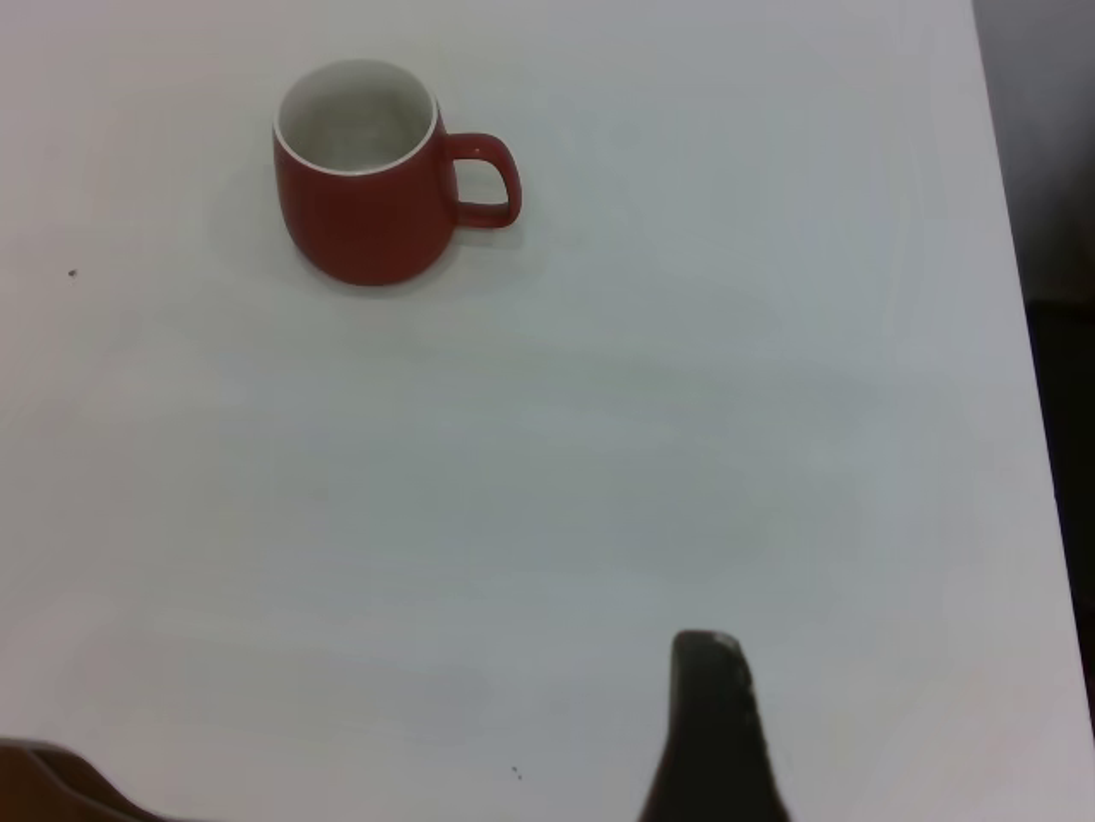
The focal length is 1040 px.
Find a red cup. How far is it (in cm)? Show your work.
Pixel: (373, 209)
Opposite edges: (331, 66), (435, 259)
Apparent span = sqrt((435 - 331)**2 + (259 - 66)**2) = 219 px
Real span ~ 11.0 cm
Depth = focal length * real span / apparent span = 1040 * 11.0 / 219 = 52.2 cm
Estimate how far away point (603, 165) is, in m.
0.610
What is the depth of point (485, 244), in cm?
58.0
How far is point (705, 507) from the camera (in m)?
0.506
